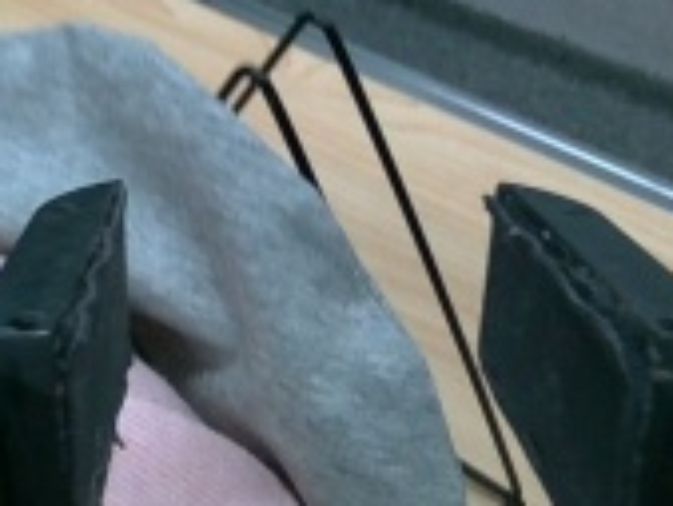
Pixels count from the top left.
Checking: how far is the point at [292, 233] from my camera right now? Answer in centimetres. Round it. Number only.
16
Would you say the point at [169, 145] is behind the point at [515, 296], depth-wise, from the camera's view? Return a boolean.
True
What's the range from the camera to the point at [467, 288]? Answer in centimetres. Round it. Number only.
39
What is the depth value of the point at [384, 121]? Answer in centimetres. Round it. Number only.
45
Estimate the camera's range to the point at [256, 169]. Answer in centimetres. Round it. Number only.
16
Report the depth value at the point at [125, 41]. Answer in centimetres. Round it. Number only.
18
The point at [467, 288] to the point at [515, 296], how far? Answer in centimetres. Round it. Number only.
29
